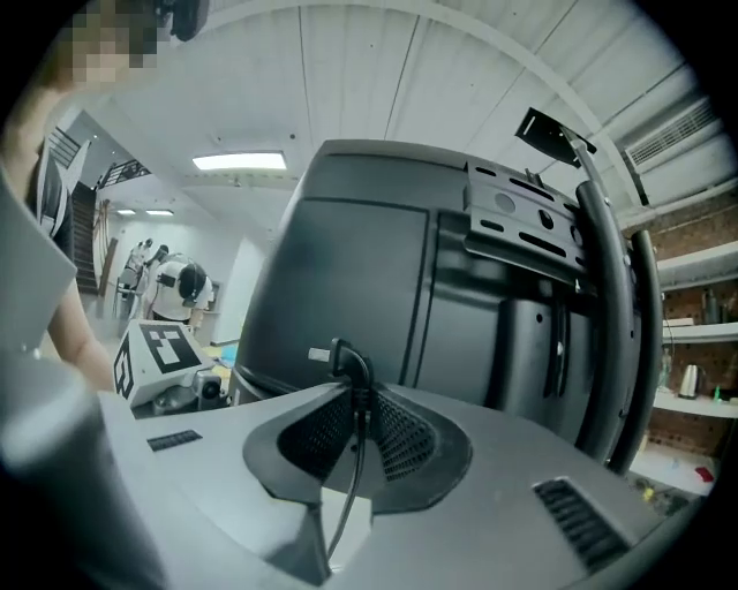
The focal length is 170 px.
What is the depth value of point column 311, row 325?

Depth: 9.6 inches.

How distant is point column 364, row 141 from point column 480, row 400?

Approximately 23.4 inches.

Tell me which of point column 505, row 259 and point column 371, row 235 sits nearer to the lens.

That would be point column 505, row 259.

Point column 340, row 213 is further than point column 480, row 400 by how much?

3.5 inches farther.

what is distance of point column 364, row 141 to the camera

Roughly 14.3 inches from the viewpoint.

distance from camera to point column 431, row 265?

Approximately 9.6 inches.

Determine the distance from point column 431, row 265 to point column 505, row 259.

Close to 3.9 inches.

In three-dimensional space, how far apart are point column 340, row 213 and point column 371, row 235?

Roughly 2.9 inches.

